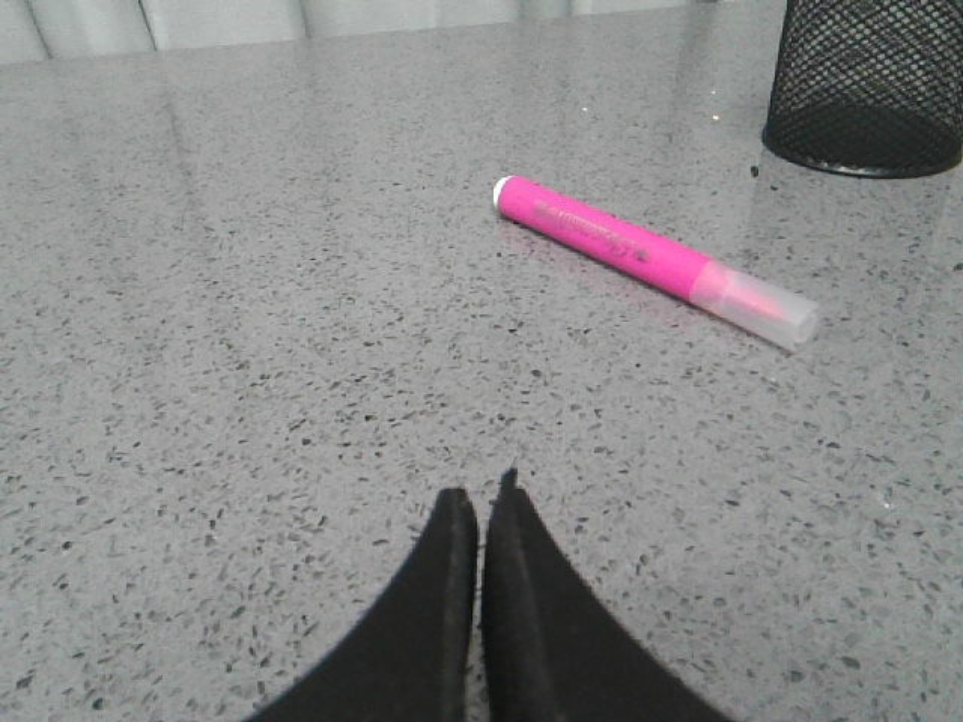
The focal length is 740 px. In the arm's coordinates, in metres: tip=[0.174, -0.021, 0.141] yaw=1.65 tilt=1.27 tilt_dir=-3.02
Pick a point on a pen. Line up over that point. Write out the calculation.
Pen: at (777, 315)
Where the gripper would land: (502, 677)
Gap right in the picture ≈ 0.082 m
Gap up in the picture ≈ 0.104 m
Picture right, in the arm's axes = (cos(yaw), sin(yaw)) = (cos(1.65), sin(1.65)) = (-0.079, 0.997)
Picture up, in the arm's axes = (-sin(yaw), cos(yaw)) = (-0.997, -0.079)
Move = gap right · picture right + gap up · picture up = 0.082 · (-0.079, 0.997) + 0.104 · (-0.997, -0.079) = (-0.110, 0.074) m
Goal = tip + move = (0.174, -0.021) + (-0.110, 0.074) = (0.064, 0.053) m
Distance to move = √((-0.110)² + 0.074²) = 0.133 m
Lined up before the move (within 0.02 m)? 0.133 ≥ 0.02, so no
